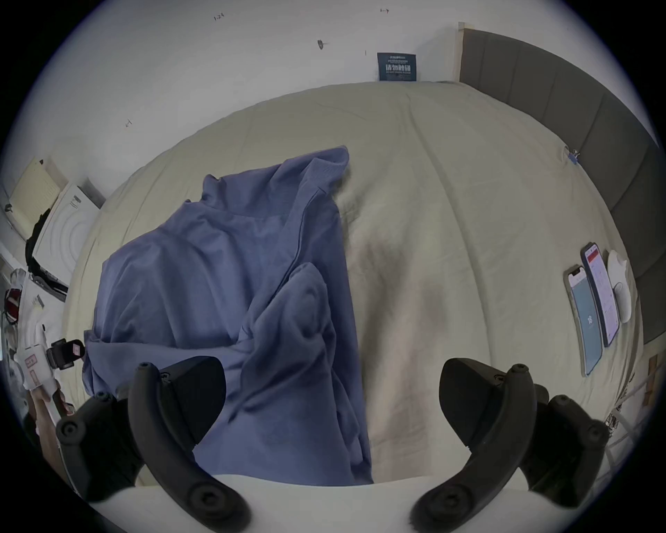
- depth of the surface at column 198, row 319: 168 millimetres
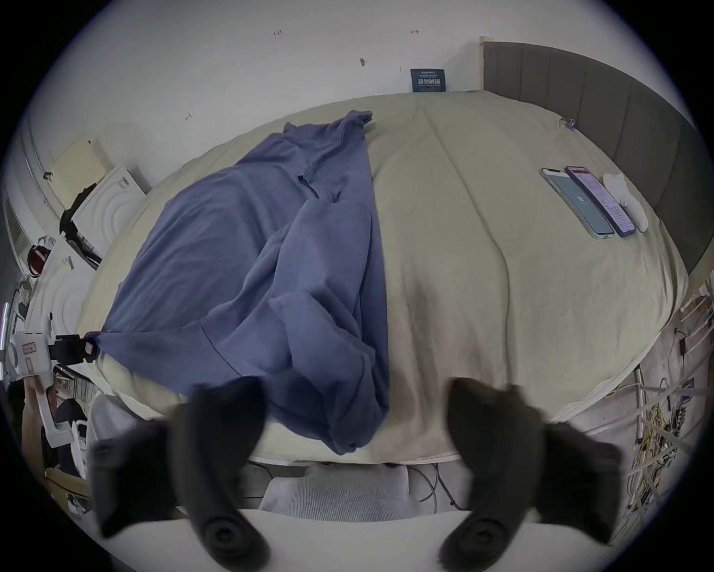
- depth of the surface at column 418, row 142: 289 millimetres
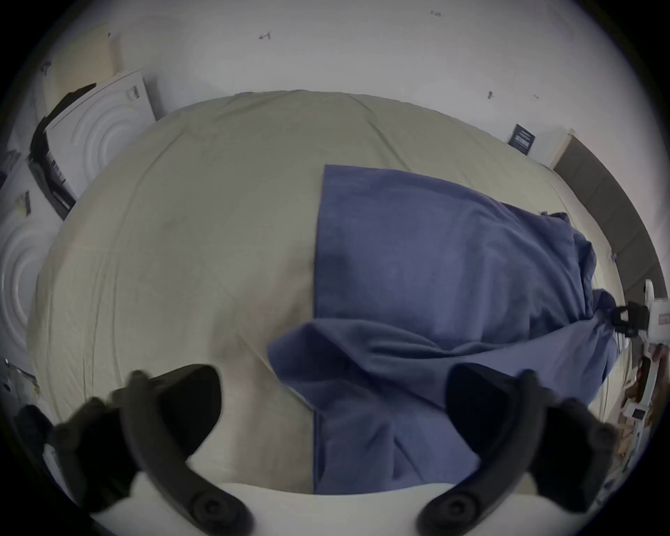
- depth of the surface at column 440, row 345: 132 millimetres
